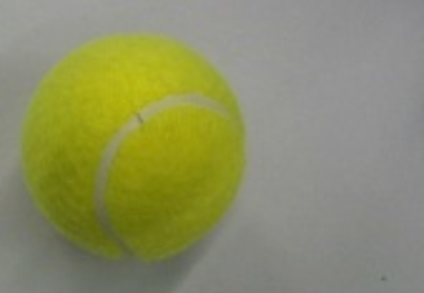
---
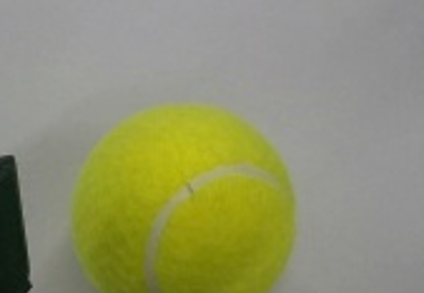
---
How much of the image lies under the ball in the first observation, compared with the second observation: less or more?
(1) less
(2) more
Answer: (2)
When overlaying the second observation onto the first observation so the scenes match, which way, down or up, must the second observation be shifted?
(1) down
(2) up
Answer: (2)
